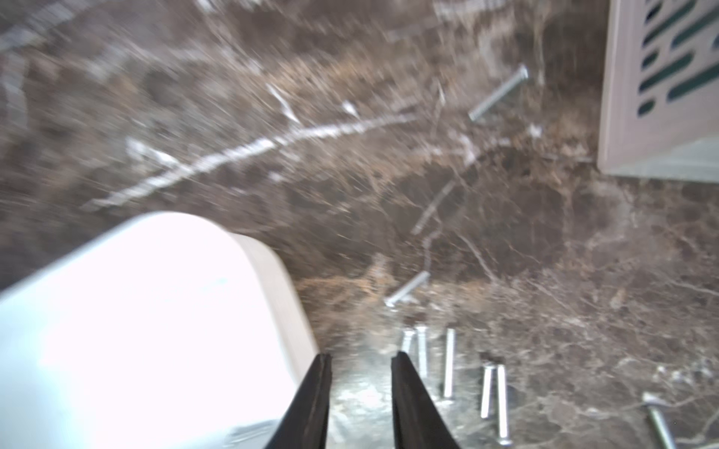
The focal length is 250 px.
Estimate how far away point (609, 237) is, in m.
0.156
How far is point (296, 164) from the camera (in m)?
0.187
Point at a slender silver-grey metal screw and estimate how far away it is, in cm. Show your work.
Pixel: (450, 331)
Edge pixels: (447, 398), (451, 328)
Apparent span = √((451 - 447)² + (398 - 328)²) = 70 px
True span ≈ 4.3 cm
Depth = focal length · true span / apparent span = 250 · 4.3 / 70 = 15.4 cm
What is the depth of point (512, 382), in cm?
16.0
